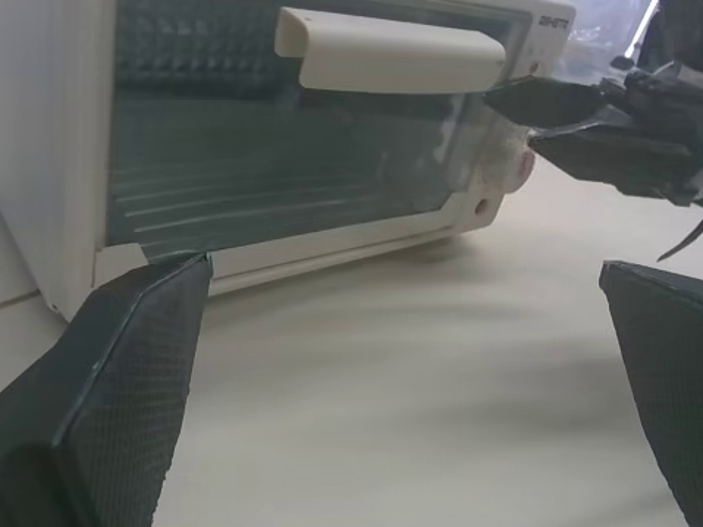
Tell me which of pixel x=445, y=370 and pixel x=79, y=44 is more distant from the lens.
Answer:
Pixel x=445, y=370
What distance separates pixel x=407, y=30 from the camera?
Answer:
About 25.0 cm
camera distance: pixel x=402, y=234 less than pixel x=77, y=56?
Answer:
No
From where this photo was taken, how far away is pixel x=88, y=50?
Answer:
About 19.0 cm
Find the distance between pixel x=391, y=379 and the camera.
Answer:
About 29.1 cm
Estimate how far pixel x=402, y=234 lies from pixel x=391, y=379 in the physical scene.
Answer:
About 10.9 cm
